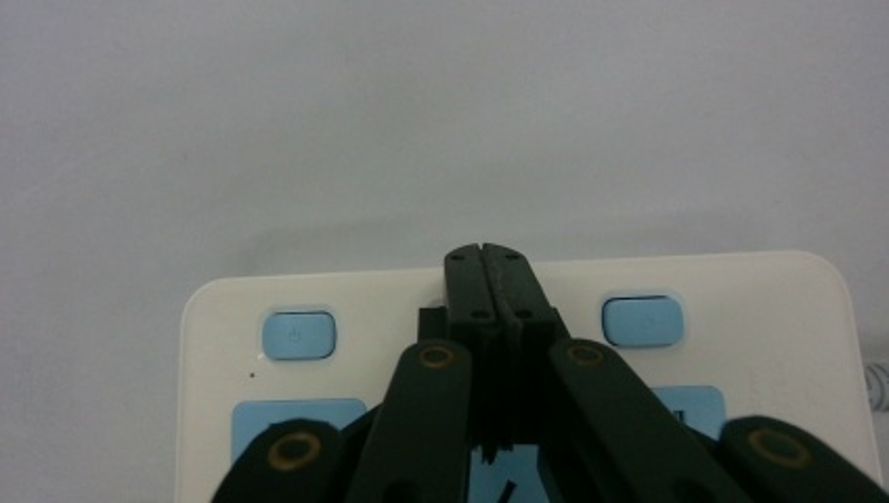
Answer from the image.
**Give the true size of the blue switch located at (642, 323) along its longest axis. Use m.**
It comes to about 0.019 m.

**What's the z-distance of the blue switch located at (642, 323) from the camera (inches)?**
Estimated at 4.3 in.

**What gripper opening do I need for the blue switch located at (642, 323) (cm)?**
Looks like 1.1 cm.

